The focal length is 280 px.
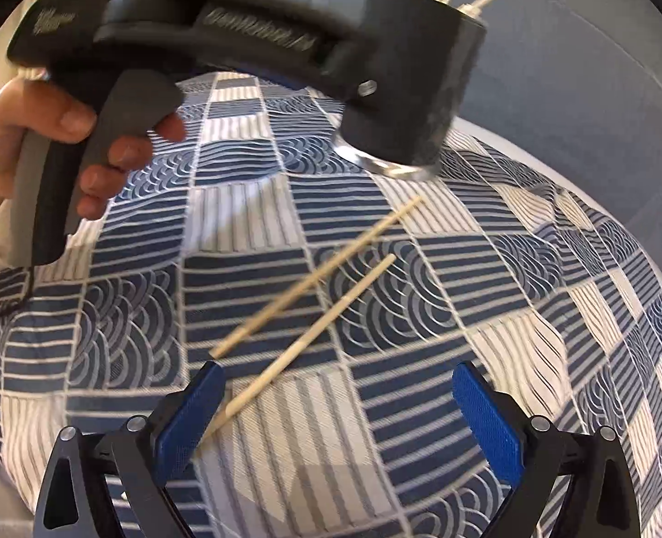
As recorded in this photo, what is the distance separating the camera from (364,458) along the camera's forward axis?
0.323 feet

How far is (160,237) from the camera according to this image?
157 mm

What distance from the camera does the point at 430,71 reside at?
0.164 m

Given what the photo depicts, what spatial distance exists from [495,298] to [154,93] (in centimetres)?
22.2

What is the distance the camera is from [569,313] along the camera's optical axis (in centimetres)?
16.9

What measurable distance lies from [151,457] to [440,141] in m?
0.284

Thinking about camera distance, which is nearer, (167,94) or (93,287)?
(167,94)

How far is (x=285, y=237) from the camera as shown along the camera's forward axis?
0.559 ft

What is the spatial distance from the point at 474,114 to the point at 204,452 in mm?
552

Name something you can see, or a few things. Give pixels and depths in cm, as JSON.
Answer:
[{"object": "blue patterned tablecloth", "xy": [542, 311], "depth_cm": 16.4}]

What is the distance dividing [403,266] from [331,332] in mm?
65

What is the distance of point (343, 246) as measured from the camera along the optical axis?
6.78 inches

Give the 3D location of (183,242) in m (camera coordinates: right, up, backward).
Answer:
(-0.091, 0.017, -0.157)

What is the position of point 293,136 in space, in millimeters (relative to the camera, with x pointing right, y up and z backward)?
(-38, 134, -261)

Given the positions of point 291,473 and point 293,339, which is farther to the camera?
point 293,339

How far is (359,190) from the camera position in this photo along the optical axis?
213mm

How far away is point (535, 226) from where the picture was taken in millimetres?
232

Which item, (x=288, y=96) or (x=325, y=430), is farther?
(x=288, y=96)
